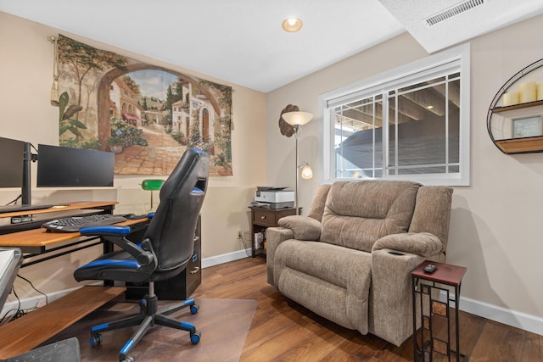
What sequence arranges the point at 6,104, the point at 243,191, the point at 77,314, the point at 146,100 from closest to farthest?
1. the point at 77,314
2. the point at 6,104
3. the point at 146,100
4. the point at 243,191

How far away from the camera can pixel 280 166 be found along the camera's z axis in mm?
3650

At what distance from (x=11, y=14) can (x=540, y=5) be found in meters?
3.92

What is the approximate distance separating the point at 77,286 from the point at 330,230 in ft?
7.85

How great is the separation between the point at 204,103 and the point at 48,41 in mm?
1509

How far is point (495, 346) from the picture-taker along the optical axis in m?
1.60

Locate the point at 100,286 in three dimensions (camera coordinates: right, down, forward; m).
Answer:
(-1.59, 0.98, 2.35)

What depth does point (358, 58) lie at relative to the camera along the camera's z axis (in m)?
2.74

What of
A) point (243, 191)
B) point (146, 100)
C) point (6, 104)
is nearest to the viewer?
point (6, 104)

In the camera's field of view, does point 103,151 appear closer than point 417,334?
No

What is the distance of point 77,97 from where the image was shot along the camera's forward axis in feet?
7.67

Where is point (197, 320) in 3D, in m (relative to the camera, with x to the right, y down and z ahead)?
(-0.57, 1.07, 1.94)

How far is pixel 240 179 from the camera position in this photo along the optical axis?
3570 millimetres

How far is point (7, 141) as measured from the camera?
170cm

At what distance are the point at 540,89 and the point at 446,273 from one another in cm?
141

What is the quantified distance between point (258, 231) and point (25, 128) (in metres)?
2.59

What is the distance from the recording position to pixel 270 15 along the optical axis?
209 centimetres

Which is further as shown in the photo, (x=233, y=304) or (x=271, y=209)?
(x=271, y=209)

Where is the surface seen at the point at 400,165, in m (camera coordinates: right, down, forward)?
(1.31, -0.15, 2.54)

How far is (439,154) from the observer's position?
7.59ft

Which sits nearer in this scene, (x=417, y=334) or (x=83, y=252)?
(x=417, y=334)

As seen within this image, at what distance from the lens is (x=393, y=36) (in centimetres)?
242

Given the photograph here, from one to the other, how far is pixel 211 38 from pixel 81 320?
105 inches
